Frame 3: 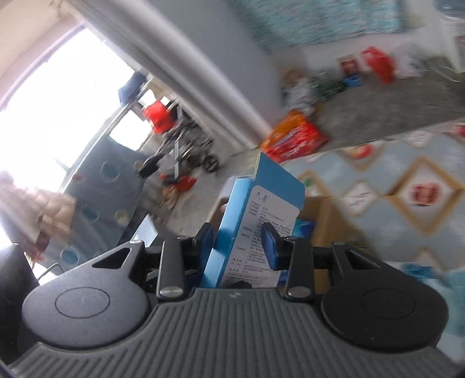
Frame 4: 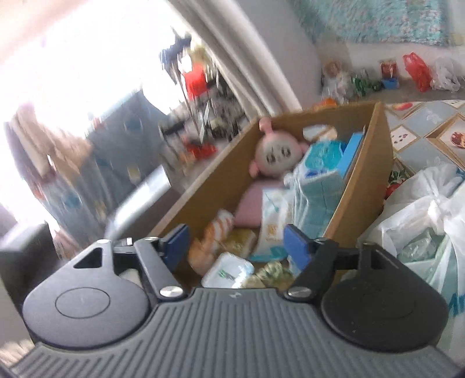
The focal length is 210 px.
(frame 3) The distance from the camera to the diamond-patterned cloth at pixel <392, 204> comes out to 353 mm.
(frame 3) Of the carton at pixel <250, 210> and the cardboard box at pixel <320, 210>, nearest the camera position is the carton.
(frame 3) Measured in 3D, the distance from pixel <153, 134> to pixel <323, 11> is 2330 mm.
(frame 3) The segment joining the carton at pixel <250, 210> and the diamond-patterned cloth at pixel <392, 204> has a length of 382 mm.
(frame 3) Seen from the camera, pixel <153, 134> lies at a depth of 2617 mm.
